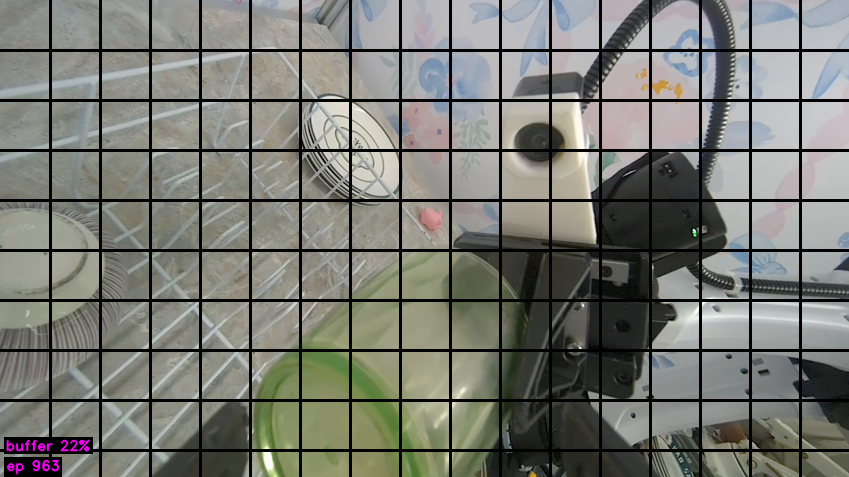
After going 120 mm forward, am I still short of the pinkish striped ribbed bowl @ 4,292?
no
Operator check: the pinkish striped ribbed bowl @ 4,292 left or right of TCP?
left
